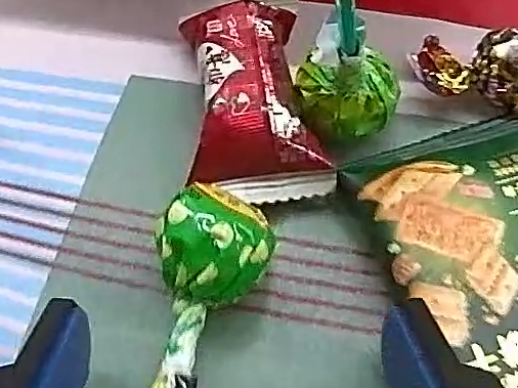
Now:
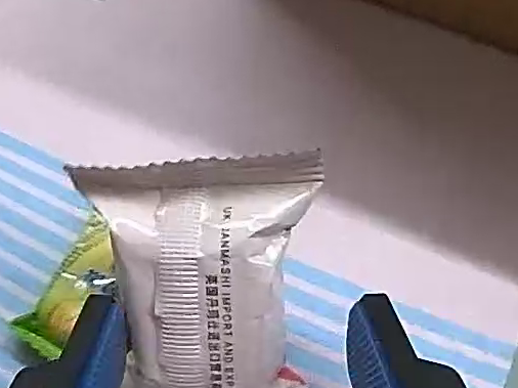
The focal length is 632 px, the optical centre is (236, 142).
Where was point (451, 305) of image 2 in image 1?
[71, 64]
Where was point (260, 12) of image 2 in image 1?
out of view
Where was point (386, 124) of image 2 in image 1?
out of view
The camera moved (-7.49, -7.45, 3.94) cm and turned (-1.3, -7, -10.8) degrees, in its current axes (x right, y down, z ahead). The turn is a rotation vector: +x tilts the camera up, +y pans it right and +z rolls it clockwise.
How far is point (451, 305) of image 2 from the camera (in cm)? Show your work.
Match in image 1: (71, 64)
Lens distortion: too large to triangulate
Estimated depth ≈ 14.7 cm
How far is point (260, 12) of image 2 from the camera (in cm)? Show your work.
Match in image 1: out of view, so can't triangulate
Estimated depth ≈ 20.7 cm
